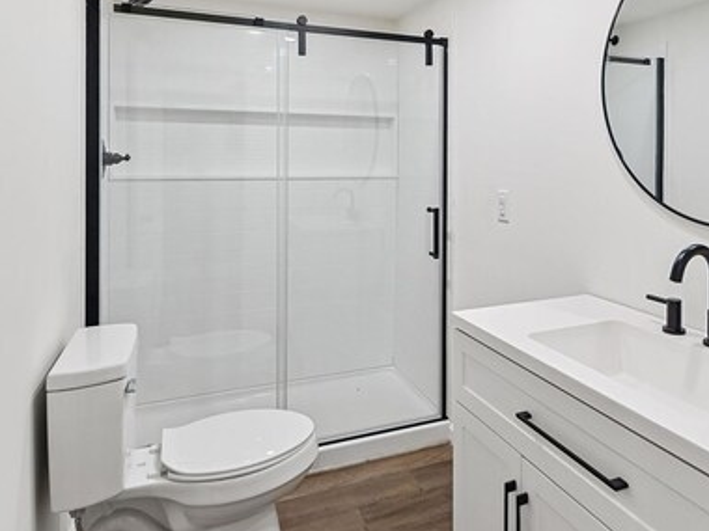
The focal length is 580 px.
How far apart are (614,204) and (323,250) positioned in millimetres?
1683

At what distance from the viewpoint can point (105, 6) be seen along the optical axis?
2.52 metres

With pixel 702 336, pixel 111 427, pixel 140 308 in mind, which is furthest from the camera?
pixel 140 308

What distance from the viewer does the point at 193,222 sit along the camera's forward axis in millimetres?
2956

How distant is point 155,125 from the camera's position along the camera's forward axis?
9.36 feet

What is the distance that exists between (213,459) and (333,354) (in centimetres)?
132

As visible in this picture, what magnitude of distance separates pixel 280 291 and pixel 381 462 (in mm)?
982

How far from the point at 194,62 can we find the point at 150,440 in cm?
183

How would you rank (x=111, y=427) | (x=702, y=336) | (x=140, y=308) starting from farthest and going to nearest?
(x=140, y=308) > (x=111, y=427) > (x=702, y=336)

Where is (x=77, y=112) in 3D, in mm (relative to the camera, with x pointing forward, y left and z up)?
(2256, 1029, 581)

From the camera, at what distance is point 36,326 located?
1.62 meters

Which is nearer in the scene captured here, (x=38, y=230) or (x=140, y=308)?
(x=38, y=230)

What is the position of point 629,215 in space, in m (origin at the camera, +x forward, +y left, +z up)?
(1.69, -0.85, 0.15)

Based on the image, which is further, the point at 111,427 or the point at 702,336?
the point at 111,427

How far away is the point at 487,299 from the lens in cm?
255

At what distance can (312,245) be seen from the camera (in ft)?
10.1

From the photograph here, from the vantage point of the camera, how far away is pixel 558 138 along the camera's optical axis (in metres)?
1.99

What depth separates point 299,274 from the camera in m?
3.07

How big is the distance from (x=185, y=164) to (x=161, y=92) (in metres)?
0.36

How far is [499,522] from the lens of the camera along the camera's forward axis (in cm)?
146

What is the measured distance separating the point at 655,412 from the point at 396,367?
7.63 ft

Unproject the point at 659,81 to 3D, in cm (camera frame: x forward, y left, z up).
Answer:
(155, -88, 53)

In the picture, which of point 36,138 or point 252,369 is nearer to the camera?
point 36,138
